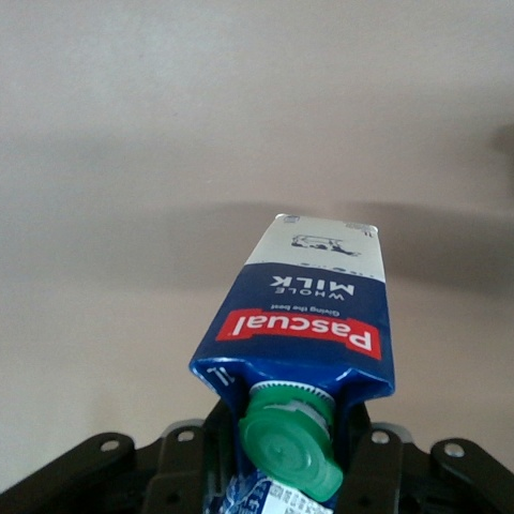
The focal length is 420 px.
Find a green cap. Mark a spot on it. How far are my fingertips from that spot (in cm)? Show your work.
Where the fingertips would meet: pixel (294, 418), depth ≈ 16.4 cm
Green cap: pixel (287, 422), depth ≈ 12.5 cm
Forward = object depth - fingertip depth = 12.5 - 16.4 = -3.9 cm
Right of the fingertips ≈ 0.0 cm
Down from the fingertips ≈ -1.4 cm
Straight-line distance = √(forward² + right² + down²) = √((-3.9)² + 0.0² + (-1.4)²) = 4.1 cm
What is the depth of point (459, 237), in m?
0.419
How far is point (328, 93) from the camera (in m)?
0.380
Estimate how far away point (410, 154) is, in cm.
39.4
